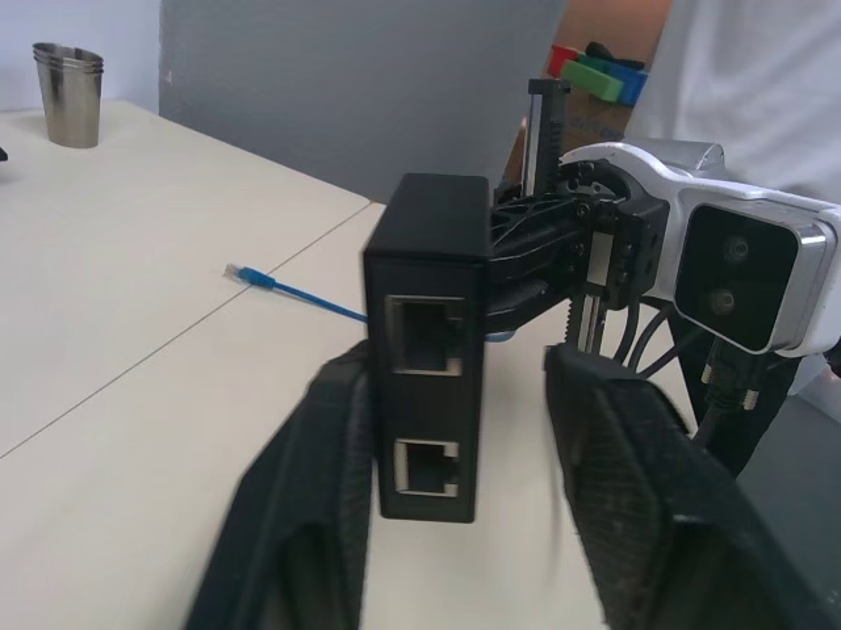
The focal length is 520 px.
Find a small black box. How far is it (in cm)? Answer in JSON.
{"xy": [427, 252], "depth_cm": 8.2}
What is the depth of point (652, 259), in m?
0.176
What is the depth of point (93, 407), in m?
0.277
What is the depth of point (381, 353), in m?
0.087
